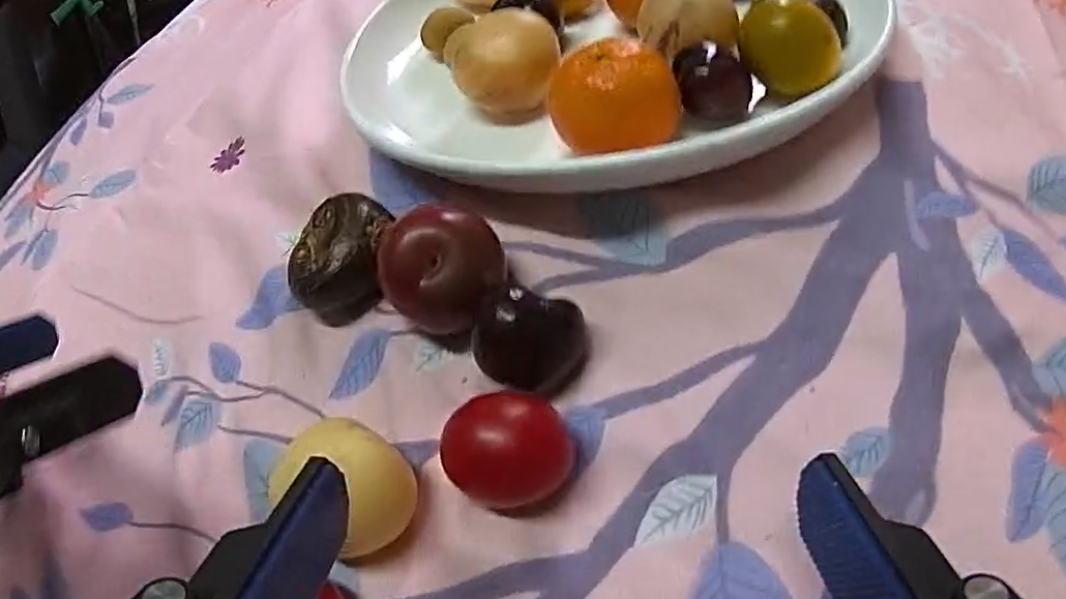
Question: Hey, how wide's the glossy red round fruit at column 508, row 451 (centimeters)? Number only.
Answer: 3.2

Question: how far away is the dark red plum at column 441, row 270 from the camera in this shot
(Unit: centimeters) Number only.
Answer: 17.9

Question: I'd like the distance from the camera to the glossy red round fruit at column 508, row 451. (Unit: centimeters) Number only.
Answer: 14.6

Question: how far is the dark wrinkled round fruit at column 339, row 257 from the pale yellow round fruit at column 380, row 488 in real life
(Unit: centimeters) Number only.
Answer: 8.7

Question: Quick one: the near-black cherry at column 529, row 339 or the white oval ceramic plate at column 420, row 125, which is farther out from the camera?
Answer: white oval ceramic plate

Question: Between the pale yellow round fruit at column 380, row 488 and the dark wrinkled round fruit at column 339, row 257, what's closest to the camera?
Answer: pale yellow round fruit

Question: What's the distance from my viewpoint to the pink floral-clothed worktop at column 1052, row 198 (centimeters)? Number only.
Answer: 18.2

